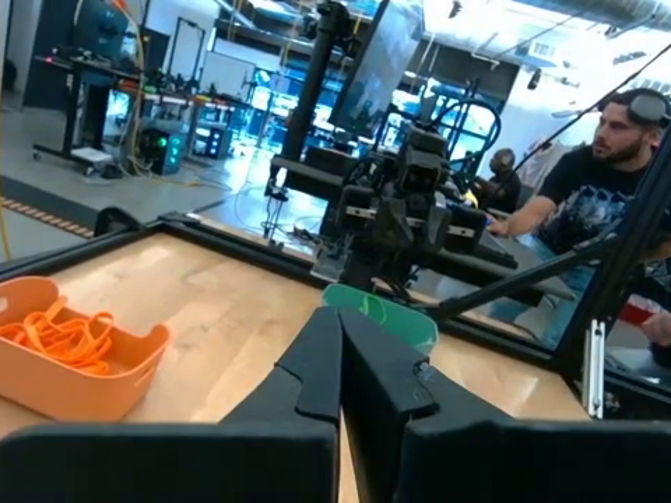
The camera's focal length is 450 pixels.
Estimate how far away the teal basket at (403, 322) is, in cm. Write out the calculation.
Actual size ≈ 16.2 cm
Edges: (327, 287), (437, 340)
Size in the image = √((437 - 327)² + (340 - 287)²) = 122 px
Distance from the camera = focal length × actual size / size in the image = 450 × 16.2 / 122 = 59.8 cm
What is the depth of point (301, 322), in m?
0.640
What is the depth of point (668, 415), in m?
0.705
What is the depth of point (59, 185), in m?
3.509
